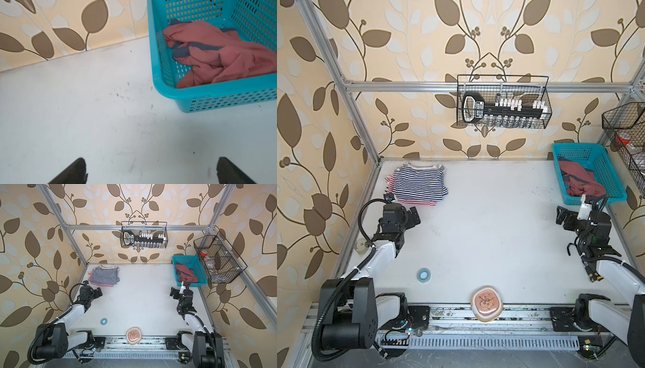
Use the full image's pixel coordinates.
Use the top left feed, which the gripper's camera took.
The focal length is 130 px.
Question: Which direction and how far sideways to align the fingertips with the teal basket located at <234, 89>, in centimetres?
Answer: My estimate is 9.5 cm to the right.

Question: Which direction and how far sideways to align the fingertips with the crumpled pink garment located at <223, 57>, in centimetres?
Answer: My estimate is 12.9 cm to the right.

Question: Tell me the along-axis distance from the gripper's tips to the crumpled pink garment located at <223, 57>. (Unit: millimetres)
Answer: Approx. 162 mm.

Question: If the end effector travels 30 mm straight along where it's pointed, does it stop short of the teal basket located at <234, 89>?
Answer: Yes

